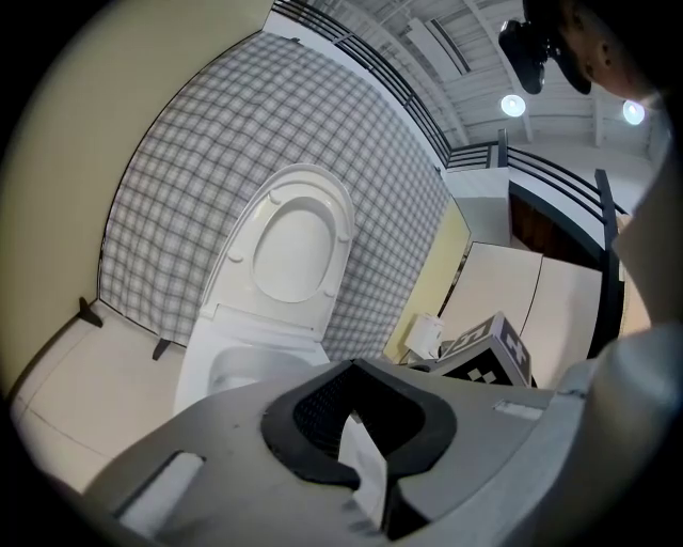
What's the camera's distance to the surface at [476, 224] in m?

Estimated at 2.161m.

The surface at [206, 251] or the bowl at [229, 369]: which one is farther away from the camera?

It would be the surface at [206, 251].

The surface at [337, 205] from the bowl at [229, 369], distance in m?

It's about 0.562m.

